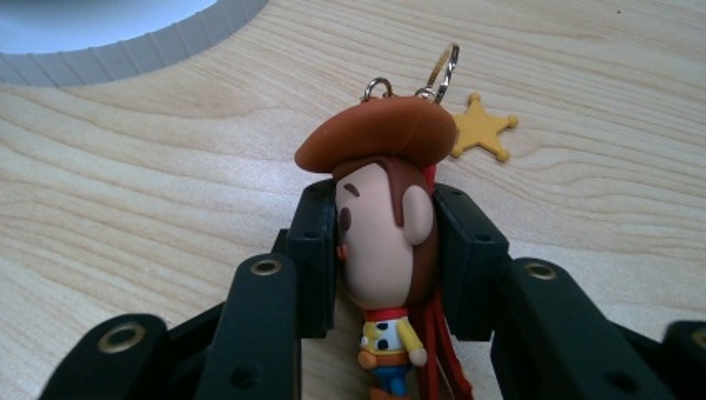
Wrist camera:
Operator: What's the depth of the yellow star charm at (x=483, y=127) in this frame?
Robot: Around 0.132 m
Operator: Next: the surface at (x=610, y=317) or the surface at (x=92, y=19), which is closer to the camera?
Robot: The surface at (x=610, y=317)
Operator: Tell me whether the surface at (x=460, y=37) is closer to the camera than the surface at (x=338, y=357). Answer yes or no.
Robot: No
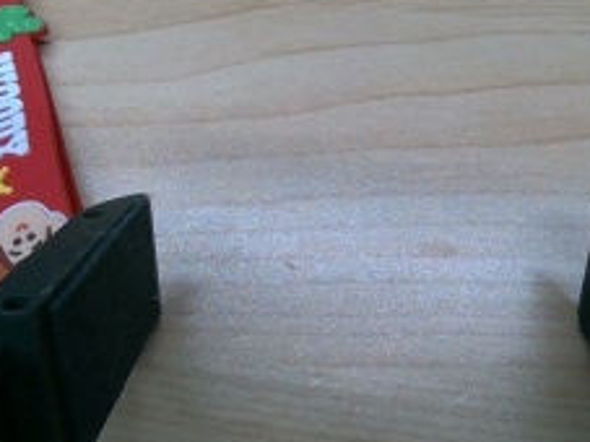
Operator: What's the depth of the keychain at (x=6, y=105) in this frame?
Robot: Around 0.118 m
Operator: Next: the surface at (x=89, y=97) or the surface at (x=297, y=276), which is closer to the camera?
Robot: The surface at (x=297, y=276)
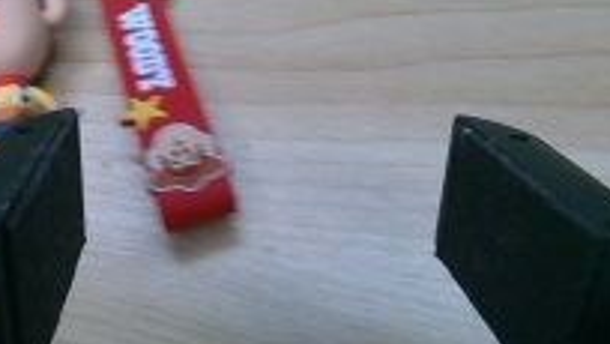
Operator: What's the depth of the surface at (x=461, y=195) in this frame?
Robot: Around 0.099 m
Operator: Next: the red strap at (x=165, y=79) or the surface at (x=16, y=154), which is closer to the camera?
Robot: The surface at (x=16, y=154)
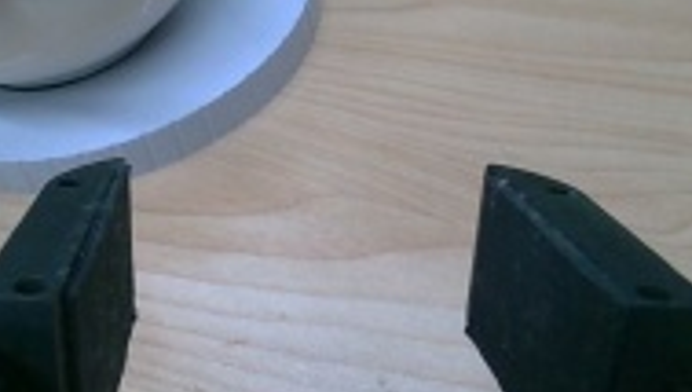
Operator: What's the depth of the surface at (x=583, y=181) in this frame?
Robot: Around 0.230 m
